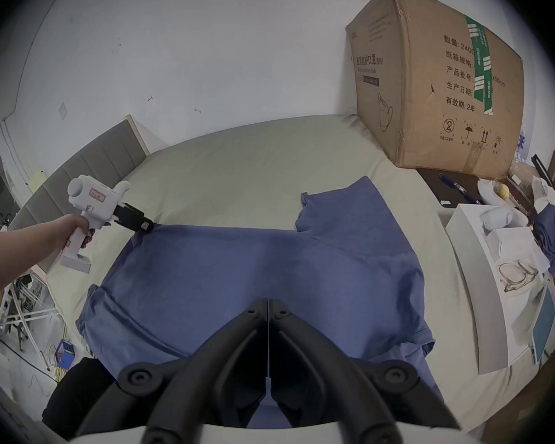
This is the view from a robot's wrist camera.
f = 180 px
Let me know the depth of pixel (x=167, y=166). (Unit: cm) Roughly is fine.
Pixel (x=167, y=166) sits about 76cm away.
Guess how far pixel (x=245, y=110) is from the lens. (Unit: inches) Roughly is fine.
Roughly 36in from the viewpoint.
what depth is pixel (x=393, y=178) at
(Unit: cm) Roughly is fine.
Close to 39cm.
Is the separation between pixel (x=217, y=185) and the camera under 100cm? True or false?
true
